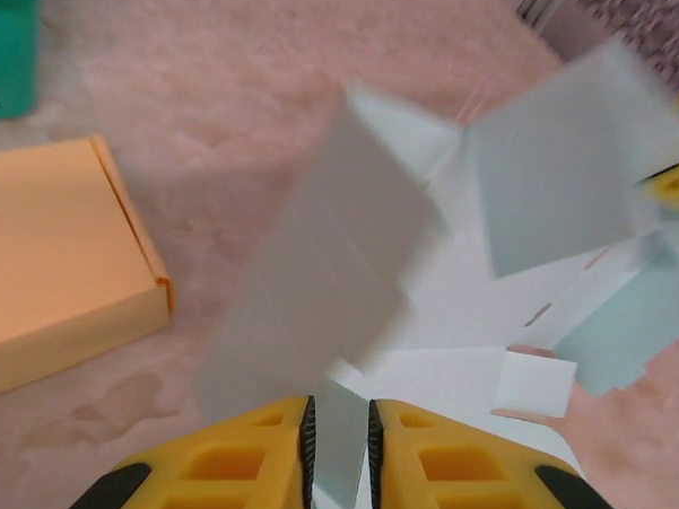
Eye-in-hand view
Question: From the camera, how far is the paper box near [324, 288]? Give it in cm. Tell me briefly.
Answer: It's roughly 10.5cm from the lens.

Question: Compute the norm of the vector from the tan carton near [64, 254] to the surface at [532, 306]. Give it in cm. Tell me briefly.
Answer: Around 23.1cm, point to point.

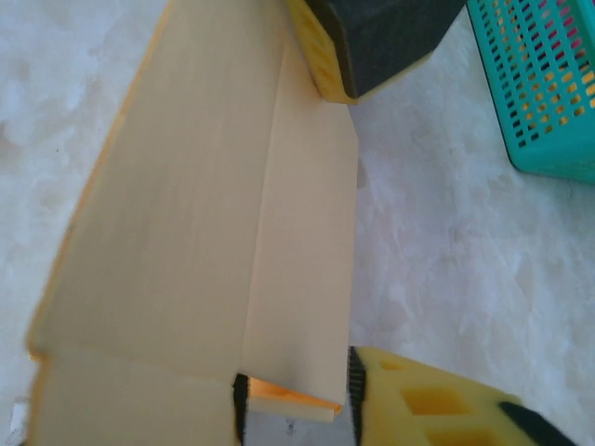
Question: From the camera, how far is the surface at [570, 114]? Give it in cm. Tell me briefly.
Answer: It's roughly 29.6cm from the lens.

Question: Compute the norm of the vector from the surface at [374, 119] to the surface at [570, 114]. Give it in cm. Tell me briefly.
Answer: Around 16.5cm, point to point.

